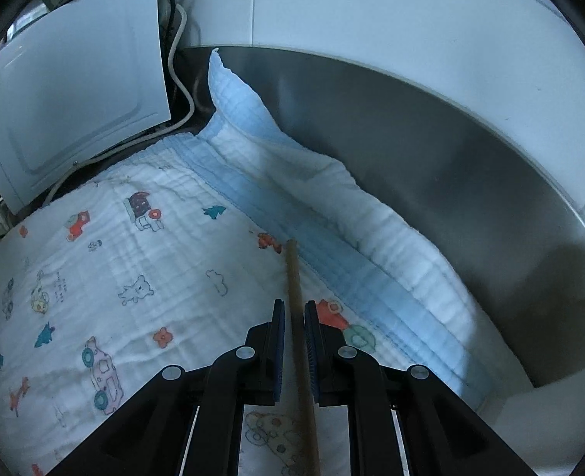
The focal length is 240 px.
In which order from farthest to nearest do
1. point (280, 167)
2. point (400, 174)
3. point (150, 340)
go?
point (280, 167) → point (400, 174) → point (150, 340)

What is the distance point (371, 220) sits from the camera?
0.143 metres

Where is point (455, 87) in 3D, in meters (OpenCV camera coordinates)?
(0.100, -0.094, 0.098)

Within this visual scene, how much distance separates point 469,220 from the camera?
116 millimetres

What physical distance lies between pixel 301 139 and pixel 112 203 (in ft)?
0.620

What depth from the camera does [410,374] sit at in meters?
0.063

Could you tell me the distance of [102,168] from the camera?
23.2cm

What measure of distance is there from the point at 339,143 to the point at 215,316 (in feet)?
0.486

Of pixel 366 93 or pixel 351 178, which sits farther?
pixel 351 178

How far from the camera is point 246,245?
16.1 centimetres

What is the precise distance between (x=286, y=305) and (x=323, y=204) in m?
0.072

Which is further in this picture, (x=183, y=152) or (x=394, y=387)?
(x=183, y=152)

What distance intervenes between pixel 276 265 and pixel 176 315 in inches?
2.80

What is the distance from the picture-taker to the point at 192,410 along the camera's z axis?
59 mm

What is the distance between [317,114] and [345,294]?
0.136 metres

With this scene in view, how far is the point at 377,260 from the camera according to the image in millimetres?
143

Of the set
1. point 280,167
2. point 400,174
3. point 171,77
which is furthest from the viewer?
point 171,77

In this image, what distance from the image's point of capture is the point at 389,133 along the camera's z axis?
13.4 cm

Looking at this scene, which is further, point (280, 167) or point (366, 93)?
point (280, 167)

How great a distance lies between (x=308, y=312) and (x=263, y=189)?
118mm

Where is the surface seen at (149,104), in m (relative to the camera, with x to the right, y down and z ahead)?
(-0.193, -0.184, 0.244)

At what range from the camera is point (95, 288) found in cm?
12.7

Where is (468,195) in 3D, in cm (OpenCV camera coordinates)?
(10.3, -2.6, 11.0)
